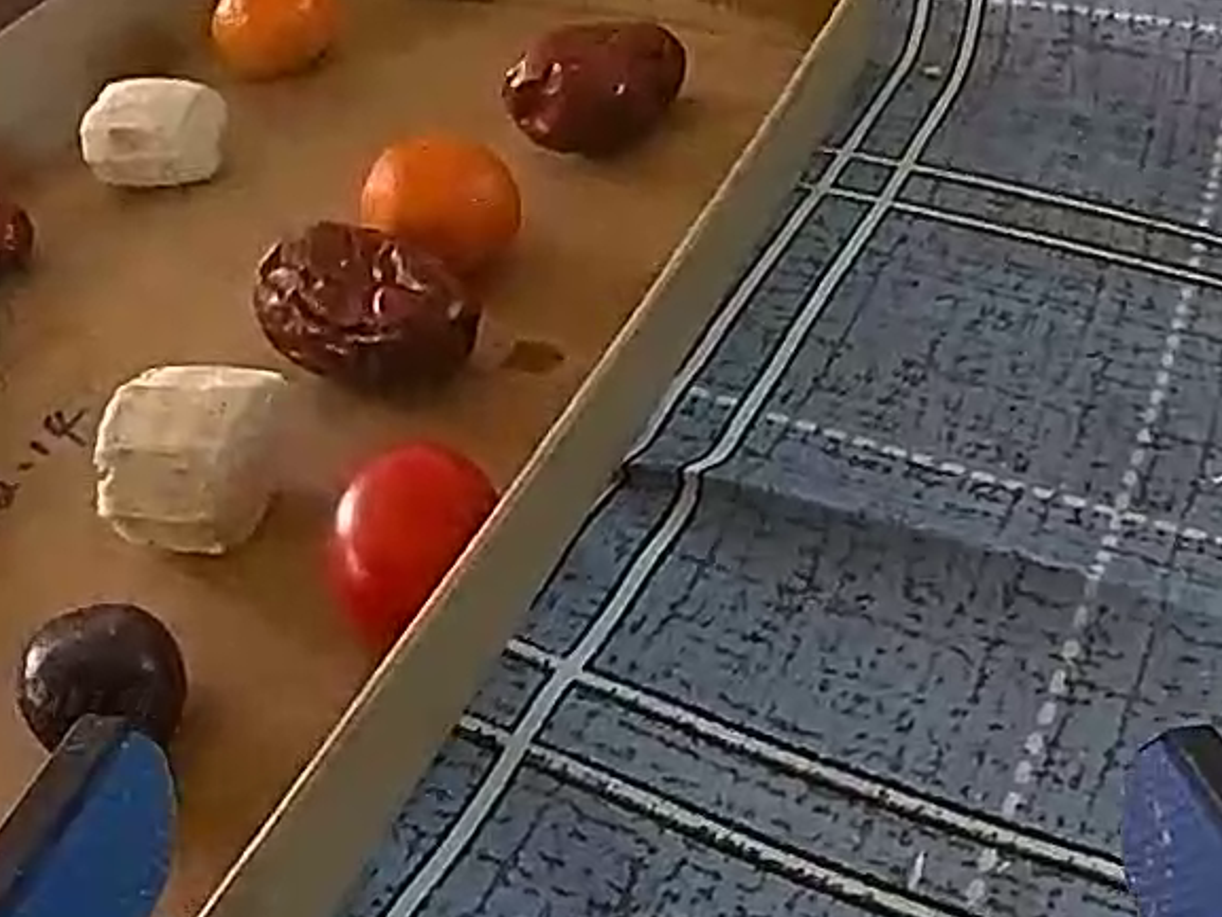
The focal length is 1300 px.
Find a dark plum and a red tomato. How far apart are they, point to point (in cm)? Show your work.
Dark plum: at (104, 672), depth ≈ 17.6 cm
Red tomato: at (411, 534), depth ≈ 18.5 cm
Gap across the image ≈ 5.0 cm
Depth gap = 18.5 - 17.6 = 0.9 cm
Distance = sqrt(gap across the image^2 + depth gap^2) = sqrt(5.0^2 + 0.9^2) = 5.1 cm
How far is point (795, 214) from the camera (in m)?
0.284
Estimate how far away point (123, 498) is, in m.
0.200
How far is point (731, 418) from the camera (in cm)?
23.9
